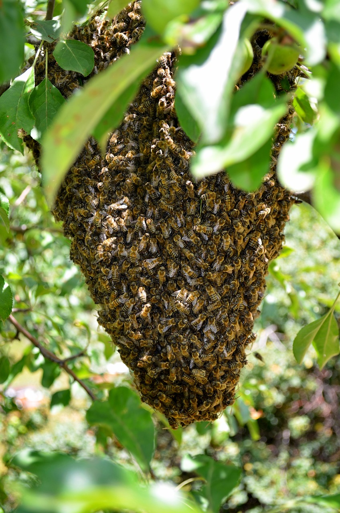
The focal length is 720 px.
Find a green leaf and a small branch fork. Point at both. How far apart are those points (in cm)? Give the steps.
Green leaf: at (90, 112), depth ≈ 38.7 cm
Small branch fork: at (52, 356), depth ≈ 83.8 cm
Offset across the image ≈ 21.5 cm
Depth offset = 83.8 - 38.7 = 45.1 cm
Straight-line distance = √(offset across the image² + depth offset²) = √(21.5² + 45.1²) = 50.0 cm
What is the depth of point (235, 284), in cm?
60.8
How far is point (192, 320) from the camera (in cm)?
60.0
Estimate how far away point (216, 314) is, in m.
0.603
